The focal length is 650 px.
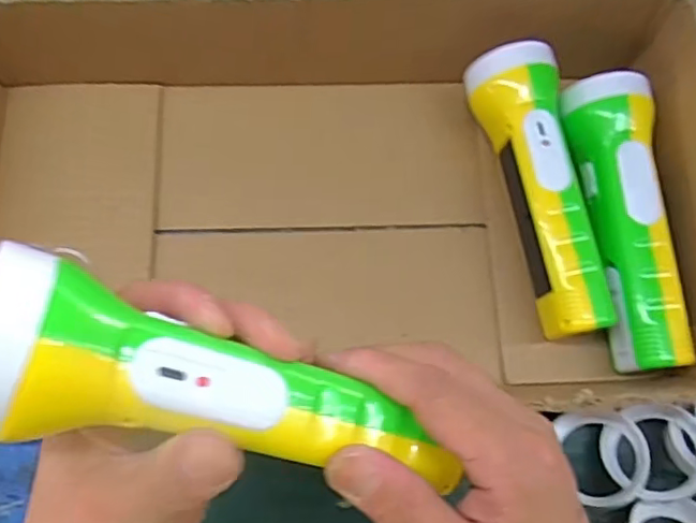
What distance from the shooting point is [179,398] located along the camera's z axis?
185 mm

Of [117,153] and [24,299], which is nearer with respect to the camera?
[24,299]

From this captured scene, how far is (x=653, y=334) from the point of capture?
13.77 inches

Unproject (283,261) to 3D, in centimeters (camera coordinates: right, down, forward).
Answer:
(-4.0, 0.0, 40.2)

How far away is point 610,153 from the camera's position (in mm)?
381

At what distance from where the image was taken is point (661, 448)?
0.38 metres

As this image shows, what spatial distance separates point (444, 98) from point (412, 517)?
301 millimetres

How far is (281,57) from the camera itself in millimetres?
409

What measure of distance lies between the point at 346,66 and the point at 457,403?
269 mm

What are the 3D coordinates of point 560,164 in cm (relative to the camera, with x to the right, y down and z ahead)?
(12.1, -5.5, 37.3)

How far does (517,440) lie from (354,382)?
0.187ft

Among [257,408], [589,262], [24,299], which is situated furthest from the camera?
[589,262]

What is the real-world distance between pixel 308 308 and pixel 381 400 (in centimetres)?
17.8

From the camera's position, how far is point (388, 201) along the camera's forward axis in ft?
1.37

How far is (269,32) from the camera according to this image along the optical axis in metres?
0.39

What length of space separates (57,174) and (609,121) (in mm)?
334

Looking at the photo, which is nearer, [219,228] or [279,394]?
[279,394]

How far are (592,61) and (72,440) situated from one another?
391 millimetres

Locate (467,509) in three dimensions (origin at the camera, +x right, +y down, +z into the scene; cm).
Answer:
(4.0, 8.3, 21.5)

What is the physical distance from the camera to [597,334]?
1.280 feet

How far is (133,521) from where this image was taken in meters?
0.18

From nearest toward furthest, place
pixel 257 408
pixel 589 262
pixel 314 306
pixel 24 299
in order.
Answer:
1. pixel 24 299
2. pixel 257 408
3. pixel 589 262
4. pixel 314 306

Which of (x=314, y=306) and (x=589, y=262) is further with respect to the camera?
(x=314, y=306)
